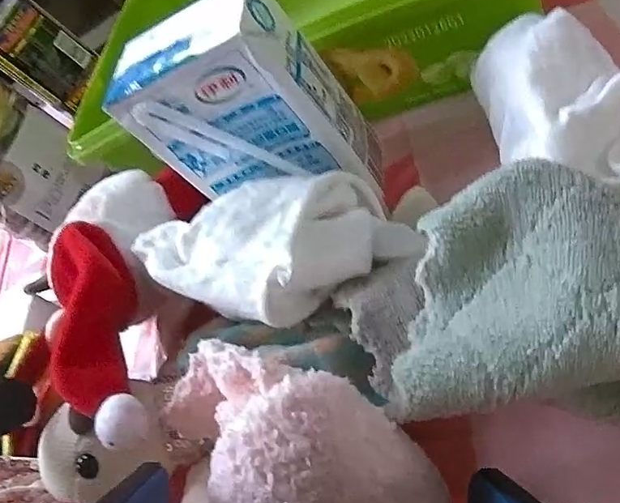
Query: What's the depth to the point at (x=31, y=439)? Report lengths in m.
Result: 0.211 metres
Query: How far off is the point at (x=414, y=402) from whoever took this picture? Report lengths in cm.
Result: 13.6 centimetres
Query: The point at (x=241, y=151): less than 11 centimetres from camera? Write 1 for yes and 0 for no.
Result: 0
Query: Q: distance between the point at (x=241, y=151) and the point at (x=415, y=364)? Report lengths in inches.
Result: 4.7 inches
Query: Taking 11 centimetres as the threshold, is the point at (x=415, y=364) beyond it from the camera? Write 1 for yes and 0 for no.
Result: 1
